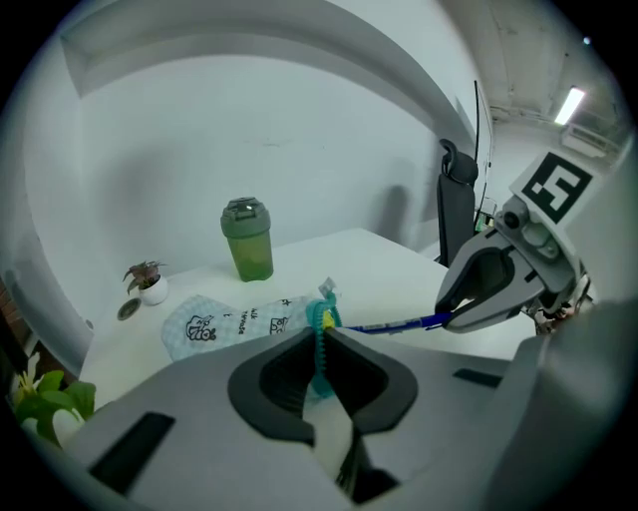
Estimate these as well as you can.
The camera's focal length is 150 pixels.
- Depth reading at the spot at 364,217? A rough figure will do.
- 67 cm
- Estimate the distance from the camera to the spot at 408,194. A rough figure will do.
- 78 cm
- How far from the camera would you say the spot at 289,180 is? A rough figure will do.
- 43 cm
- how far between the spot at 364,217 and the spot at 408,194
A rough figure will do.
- 38 cm
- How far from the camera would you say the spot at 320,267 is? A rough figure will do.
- 33 cm
